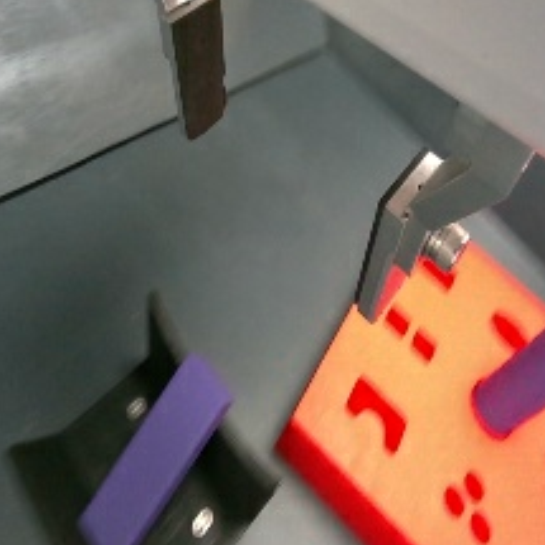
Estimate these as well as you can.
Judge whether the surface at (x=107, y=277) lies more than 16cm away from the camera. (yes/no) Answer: yes
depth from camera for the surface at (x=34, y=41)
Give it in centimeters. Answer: 34.2cm
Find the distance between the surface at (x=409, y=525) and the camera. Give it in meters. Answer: 0.255m
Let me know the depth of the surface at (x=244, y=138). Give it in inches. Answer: 17.9in
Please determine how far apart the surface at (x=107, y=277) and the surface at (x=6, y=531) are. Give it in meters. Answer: 0.152m
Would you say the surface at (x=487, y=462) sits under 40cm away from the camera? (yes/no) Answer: yes
